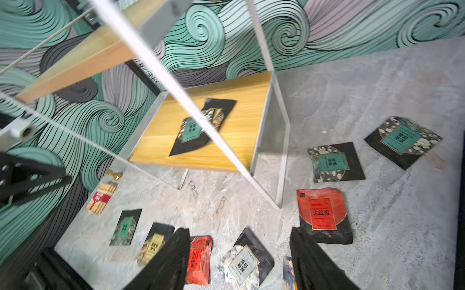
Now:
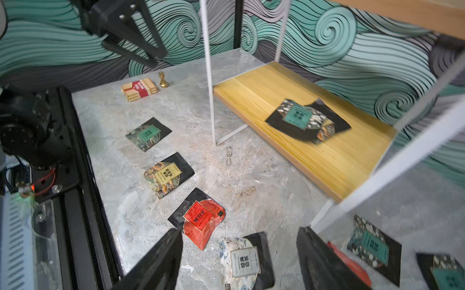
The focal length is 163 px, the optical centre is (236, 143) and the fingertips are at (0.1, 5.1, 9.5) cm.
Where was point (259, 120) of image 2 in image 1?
[168, 157]
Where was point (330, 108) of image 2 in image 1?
[217, 98]
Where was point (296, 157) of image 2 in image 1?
[203, 164]
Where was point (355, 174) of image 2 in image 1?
[251, 139]
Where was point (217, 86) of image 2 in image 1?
[132, 155]
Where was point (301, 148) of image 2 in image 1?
[205, 152]
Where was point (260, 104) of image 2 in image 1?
[166, 141]
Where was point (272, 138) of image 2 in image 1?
[181, 164]
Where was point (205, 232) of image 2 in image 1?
[203, 269]
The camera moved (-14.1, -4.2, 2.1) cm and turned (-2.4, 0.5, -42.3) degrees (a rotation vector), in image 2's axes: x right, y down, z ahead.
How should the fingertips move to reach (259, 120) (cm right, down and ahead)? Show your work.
Match in image 1: (168, 157)
Lens distortion: small
Without the rotation = (168, 157) rotated by (2.4, -0.5, 42.3) degrees = (177, 101)
Shift in x = 177 - 259 = -82 px
Pixels from centre = 177 - 236 = -59 px
Depth = (focal length * move right - pixels from centre * move ahead) / shift = (163 * (-14.1) - (-59) * 2.1) / (-82) = (-2298.3 - (-123.9)) / (-82) = -2174.4 / (-82) = 26.5 cm
Right of the camera ≈ 3.8 cm
Down from the camera ≈ -3.4 cm
From the fingertips = (right, down, depth) - fingertips = (3.8, -3.4, 26.5) - (0.1, 5.1, 9.5) = (3.7, -8.5, 17.0) cm
If I closed now, would that point be between the fingertips? no
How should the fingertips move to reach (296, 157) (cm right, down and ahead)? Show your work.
Match in image 1: (203, 164)
Lens distortion: small
Without the rotation = (203, 164) rotated by (2.4, -0.5, 42.3) degrees = (199, 130)
Shift in x = 199 - 296 = -97 px
Pixels from centre = 199 - 236 = -37 px
Depth = (focal length * move right - pixels from centre * move ahead) / shift = (163 * (-14.1) - (-37) * 2.1) / (-97) = (-2298.3 - (-77.7)) / (-97) = -2220.6 / (-97) = 22.9 cm
Right of the camera = (x - centre x) * depth / focal length = (296 - 236) * 22.9 / 163 = 8.4 cm
Down from the camera = (y - centre y) * depth / focal length = (157 - 143) * 22.9 / 163 = 2.0 cm
From the fingertips = (right, down, depth) - fingertips = (8.4, 2.0, 22.9) - (0.1, 5.1, 9.5) = (8.3, -3.1, 13.4) cm
If I closed now, would that point be between the fingertips? no
